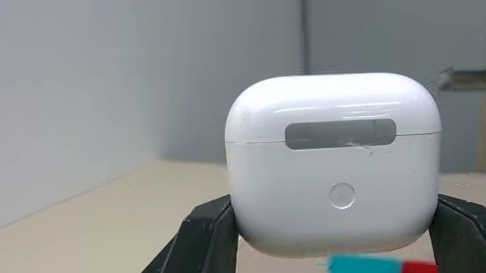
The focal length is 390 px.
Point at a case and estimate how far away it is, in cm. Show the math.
Location: (334, 161)
Edge pixels: (228, 170), (439, 160)
Size in the image = sqrt((439 - 228)^2 + (170 - 160)^2) = 211 px
Real size: about 4.9 cm
Distance from the camera = focal length * real size / size in the image = 390 * 4.9 / 211 = 9.1 cm
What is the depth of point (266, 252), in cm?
9.4
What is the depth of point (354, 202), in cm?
8.9
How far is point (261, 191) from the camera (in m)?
0.088
